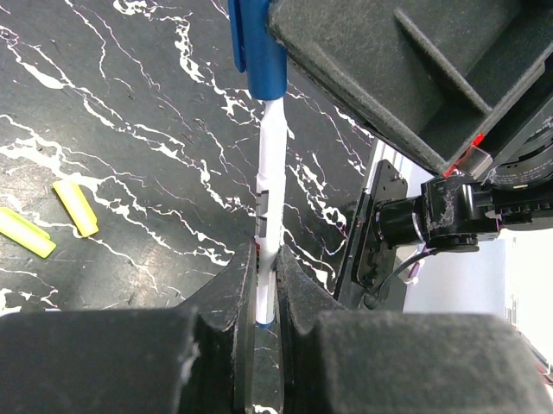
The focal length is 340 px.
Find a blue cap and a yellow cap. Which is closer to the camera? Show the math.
Blue cap: at (260, 56), depth ≈ 8.5 cm
Yellow cap: at (72, 196), depth ≈ 23.1 cm
Compare the depths: 8.5 < 23.1
Closer: blue cap
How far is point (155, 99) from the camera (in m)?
0.294
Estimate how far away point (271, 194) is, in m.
0.116
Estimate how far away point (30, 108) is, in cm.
23.3
